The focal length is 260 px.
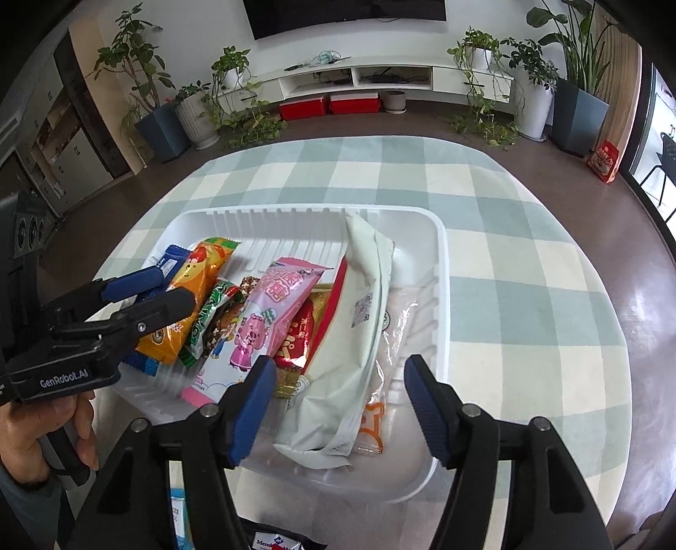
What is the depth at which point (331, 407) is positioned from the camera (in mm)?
108

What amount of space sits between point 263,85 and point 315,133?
21.23 inches

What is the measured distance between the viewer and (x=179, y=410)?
0.143 m

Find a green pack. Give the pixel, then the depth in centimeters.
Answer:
(211,322), 17.5 centimeters

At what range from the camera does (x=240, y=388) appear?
85mm

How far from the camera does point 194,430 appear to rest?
0.198ft

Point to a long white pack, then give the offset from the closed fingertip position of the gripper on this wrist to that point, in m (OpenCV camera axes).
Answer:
(355, 339), offset (0.007, -0.014, -0.004)

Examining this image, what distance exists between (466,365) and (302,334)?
107mm

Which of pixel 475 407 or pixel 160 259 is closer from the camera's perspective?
pixel 475 407

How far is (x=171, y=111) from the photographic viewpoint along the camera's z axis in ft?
4.487

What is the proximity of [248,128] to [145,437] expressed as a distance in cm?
197.1

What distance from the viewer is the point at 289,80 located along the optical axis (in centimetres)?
131.3

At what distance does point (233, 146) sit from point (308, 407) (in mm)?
1943

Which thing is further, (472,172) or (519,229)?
(472,172)

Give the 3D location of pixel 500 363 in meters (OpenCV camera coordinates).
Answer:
(0.108, 0.047, 0.144)

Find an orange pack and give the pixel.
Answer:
[194,288]

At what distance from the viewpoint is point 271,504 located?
0.387 ft

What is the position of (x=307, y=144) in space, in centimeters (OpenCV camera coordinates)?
(-4.4, -20.4, 31.5)

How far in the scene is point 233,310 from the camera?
17.8 centimetres

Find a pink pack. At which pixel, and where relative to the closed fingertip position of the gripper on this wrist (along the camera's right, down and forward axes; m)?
(271, 313), offset (-0.040, -0.025, 0.014)

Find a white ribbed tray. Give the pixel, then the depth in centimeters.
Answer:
[440, 296], 14.5 centimeters

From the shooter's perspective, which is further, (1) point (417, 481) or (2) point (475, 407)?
(1) point (417, 481)
